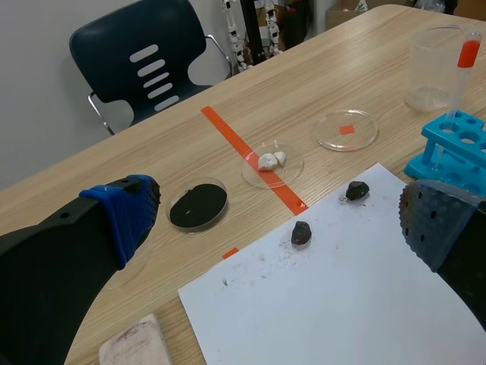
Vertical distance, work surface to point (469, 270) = 0.22 meters
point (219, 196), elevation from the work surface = 0.00 meters
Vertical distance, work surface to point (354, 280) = 0.00 meters
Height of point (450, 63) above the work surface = 0.07 meters
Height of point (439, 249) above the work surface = 0.22 meters
